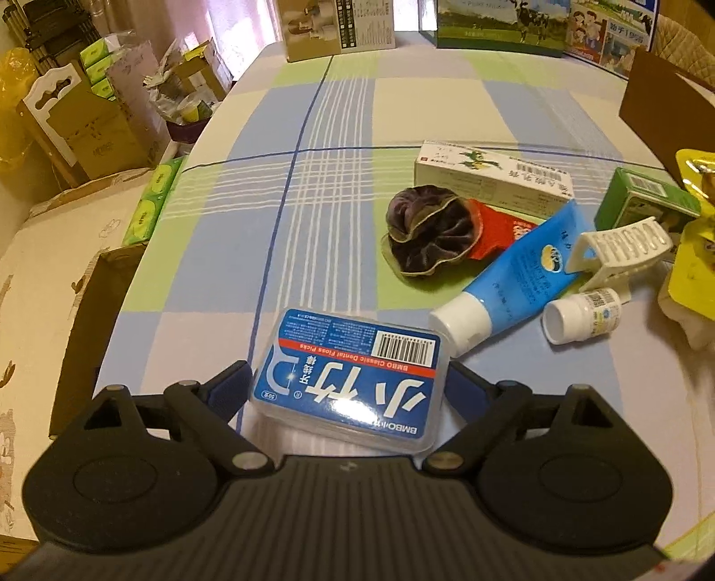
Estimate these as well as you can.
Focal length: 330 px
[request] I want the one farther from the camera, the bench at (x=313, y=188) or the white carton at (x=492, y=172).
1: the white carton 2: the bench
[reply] 2: the bench
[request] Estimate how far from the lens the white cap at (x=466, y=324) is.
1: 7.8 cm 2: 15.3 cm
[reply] 2: 15.3 cm
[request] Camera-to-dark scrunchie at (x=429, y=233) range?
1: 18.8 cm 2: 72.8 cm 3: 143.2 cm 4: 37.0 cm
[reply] 1: 18.8 cm
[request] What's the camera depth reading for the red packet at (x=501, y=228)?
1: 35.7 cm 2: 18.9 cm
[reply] 2: 18.9 cm
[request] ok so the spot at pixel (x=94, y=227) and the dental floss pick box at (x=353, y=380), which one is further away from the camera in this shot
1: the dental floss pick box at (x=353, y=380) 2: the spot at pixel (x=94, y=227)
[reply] 2: the spot at pixel (x=94, y=227)
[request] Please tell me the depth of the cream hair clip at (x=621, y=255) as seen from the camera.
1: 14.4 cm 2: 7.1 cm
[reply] 1: 14.4 cm
